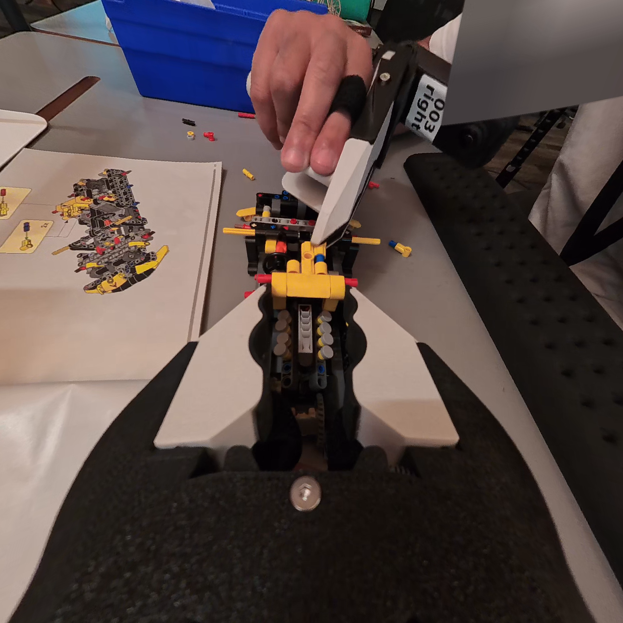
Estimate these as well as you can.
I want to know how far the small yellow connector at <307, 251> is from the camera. Approximately 15.5cm.
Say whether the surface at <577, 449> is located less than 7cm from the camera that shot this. no
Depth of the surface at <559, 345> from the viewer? That's 20.0cm.
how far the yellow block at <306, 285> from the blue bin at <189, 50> 40.2cm
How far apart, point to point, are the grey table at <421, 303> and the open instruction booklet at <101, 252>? About 27.0cm apart.
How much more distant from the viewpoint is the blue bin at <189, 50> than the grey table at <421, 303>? Roughly 9.9cm.
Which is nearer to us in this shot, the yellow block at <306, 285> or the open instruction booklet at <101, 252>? Pretty sure it's the yellow block.
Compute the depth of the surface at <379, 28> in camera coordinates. Depth: 104.6cm.
